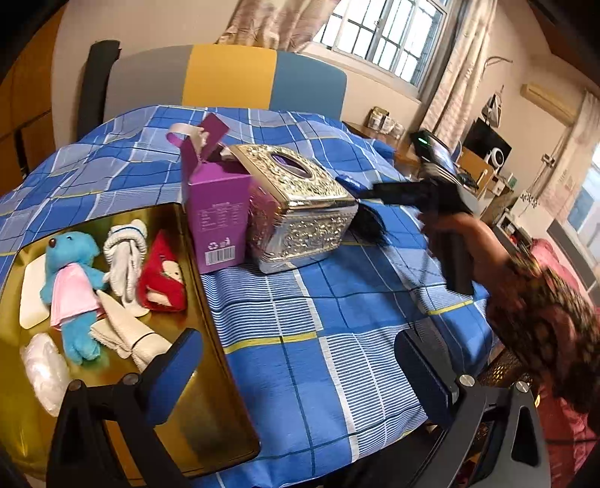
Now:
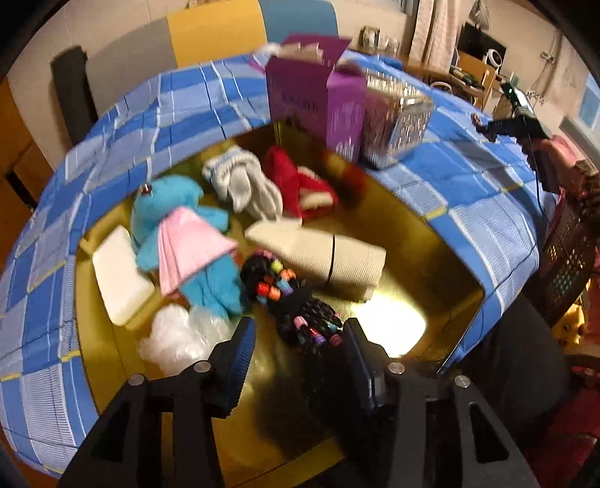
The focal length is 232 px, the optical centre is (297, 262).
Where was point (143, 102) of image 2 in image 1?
[133, 128]
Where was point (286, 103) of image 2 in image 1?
[183, 188]
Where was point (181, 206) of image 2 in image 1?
[74, 263]
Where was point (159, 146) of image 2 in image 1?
[113, 185]
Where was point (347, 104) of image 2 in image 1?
[220, 203]
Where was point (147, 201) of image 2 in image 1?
[51, 251]
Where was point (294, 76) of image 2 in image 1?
[185, 164]
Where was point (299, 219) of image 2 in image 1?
[146, 309]
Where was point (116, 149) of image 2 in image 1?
[90, 167]
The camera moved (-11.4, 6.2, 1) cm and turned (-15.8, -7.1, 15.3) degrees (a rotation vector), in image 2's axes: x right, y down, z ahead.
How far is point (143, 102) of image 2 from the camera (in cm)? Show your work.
In image 1: (133, 128)
Lens distortion: too large to triangulate
Estimated depth ~ 42.8 cm
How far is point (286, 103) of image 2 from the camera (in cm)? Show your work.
In image 1: (183, 188)
Lens distortion: too large to triangulate
Estimated depth ~ 20.6 cm
